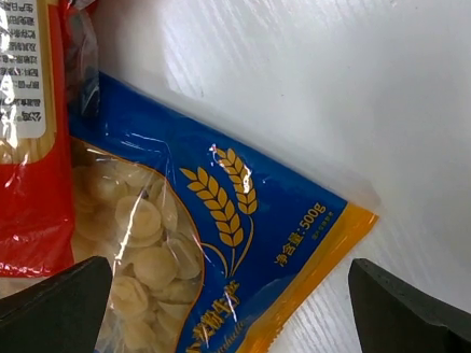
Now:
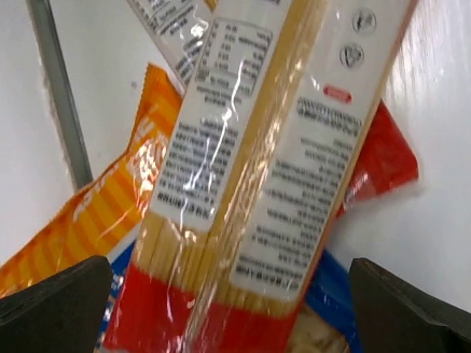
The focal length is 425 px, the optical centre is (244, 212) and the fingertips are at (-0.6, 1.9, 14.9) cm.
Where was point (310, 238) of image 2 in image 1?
[25, 48]
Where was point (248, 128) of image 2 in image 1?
out of view
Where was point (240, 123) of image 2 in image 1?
out of view
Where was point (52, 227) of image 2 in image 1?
out of view
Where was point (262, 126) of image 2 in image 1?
out of view
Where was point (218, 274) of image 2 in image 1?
out of view
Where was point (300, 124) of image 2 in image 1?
out of view
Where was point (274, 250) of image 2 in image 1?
out of view
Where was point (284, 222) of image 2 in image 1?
out of view
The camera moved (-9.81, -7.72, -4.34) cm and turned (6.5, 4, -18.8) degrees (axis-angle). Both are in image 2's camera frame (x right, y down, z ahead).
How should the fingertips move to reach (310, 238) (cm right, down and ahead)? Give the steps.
In image 1: (25, 48)
Lens distortion: small
Corrected for the turn = (25, 48) rotated by (-6.5, -4, 18.8) degrees = (55, 31)
Parallax in x = 55 - 310 = -255 px
Pixels from centre = 55 - 244 = -189 px
Depth = (focal length * move right - pixels from centre * move ahead) / parallax = (425 * (-9.81) - (-189) * (-4.34)) / (-255) = (-4169.25 - 820.26) / (-255) = -4989.51 / (-255) = 19.6 cm
Right of the camera = (x - centre x) * depth / focal length = (310 - 244) * 19.6 / 425 = 3.0 cm
Down from the camera = (y - centre y) * depth / focal length = (238 - 212) * 19.6 / 425 = 1.2 cm
Offset = (right, down, depth) - fingertips = (3.0, 1.2, 19.6) - (-0.6, 1.9, 14.9) = (3.6, -0.7, 4.7) cm
Between the fingers? no
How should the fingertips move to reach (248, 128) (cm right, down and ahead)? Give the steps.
In image 1: out of view, so can't triangulate
Depth by eye ~ 18.8 cm
Right of the camera = (x - centre x) * depth / focal length = (248 - 244) * 18.8 / 425 = 0.2 cm
Down from the camera = (y - centre y) * depth / focal length = (128 - 212) * 18.8 / 425 = -3.7 cm
Offset = (right, down, depth) - fingertips = (0.2, -3.7, 18.8) - (-0.6, 1.9, 14.9) = (0.8, -5.6, 3.9) cm
Between the fingers? no
